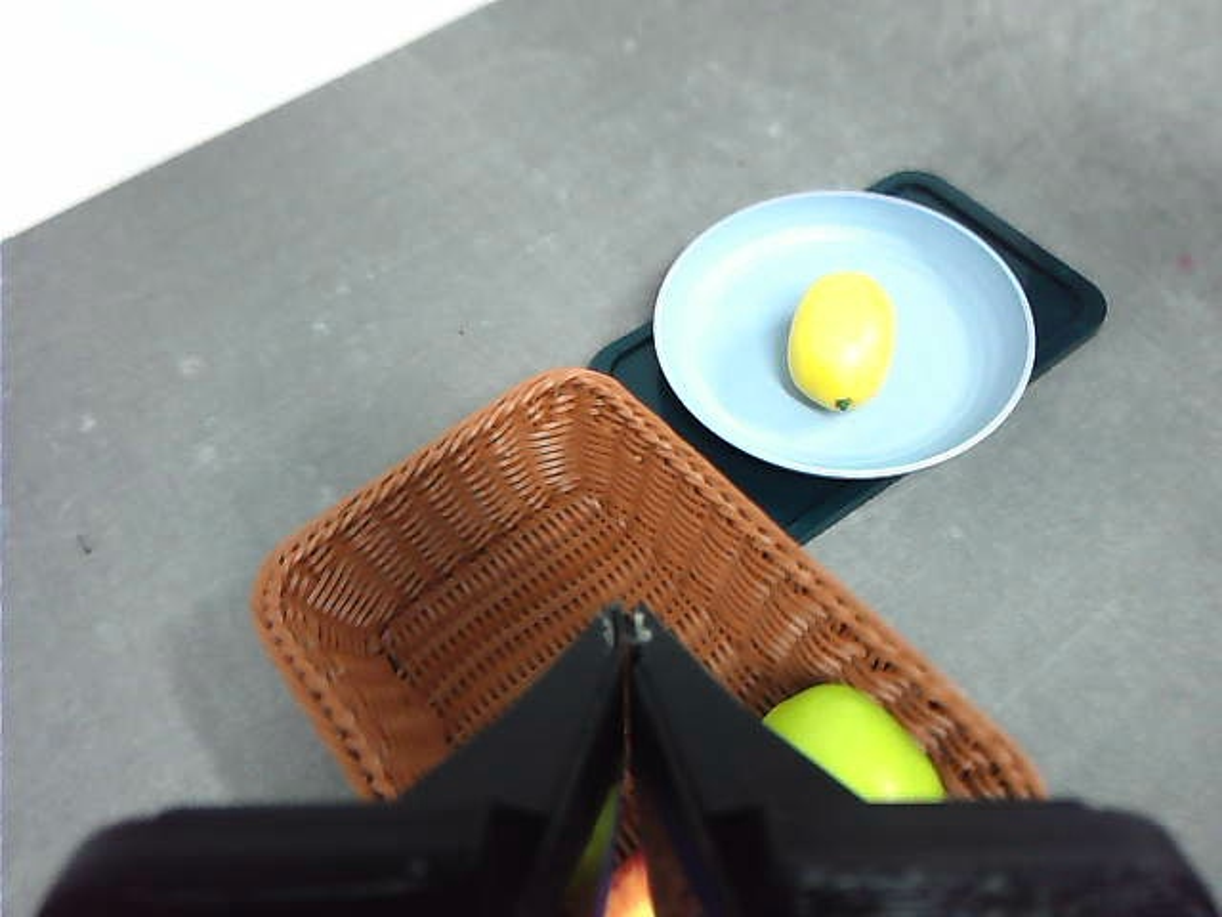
Which one is closer to the lens, the plate at pixel (736, 306) or the lemon at pixel (842, 339), in this image?

The lemon

Would you mind estimating how wide the lemon at pixel (842, 339) is? Measure in mm.

53 mm

Determine the distance from the basket at pixel (518, 553) to the plate at pixel (736, 306). Measure in mm.

200 mm

Compute the depth of the basket at pixel (518, 553) in camera coordinates. Measure in mm.

440 mm

